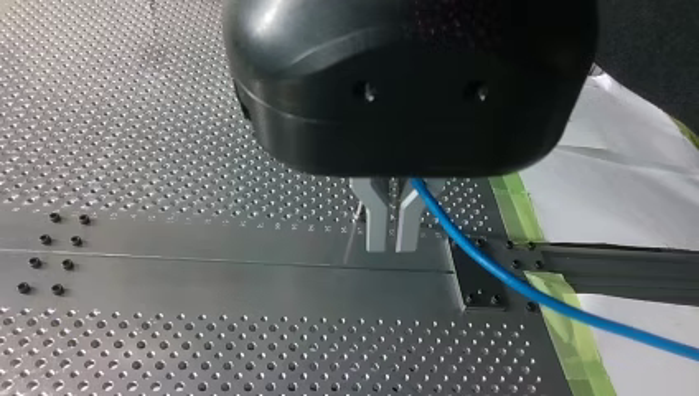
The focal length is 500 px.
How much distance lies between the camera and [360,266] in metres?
0.573

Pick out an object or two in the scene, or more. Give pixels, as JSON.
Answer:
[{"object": "blue cable", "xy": [498, 273]}]

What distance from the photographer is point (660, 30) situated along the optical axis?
3.002 feet

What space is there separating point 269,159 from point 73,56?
345mm

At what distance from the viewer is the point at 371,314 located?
0.533 metres

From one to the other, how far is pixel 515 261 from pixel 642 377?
17.9cm

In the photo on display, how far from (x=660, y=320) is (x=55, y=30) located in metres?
0.935

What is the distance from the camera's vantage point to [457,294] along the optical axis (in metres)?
0.570

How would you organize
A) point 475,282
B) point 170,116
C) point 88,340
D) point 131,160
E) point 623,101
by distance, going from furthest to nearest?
point 623,101 > point 170,116 > point 131,160 > point 475,282 > point 88,340

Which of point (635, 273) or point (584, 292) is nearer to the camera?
point (584, 292)

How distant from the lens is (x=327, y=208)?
623 mm

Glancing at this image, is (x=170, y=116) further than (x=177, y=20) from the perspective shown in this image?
No

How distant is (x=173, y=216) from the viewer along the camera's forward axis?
22.58 inches

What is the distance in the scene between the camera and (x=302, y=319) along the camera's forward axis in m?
0.517

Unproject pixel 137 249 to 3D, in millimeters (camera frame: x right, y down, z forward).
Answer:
(-232, 39, 536)

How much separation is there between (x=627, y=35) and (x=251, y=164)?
0.788 metres

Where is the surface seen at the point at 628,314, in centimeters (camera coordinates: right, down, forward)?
(32.1, 11.8, 58.9)

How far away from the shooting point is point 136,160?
2.038 ft
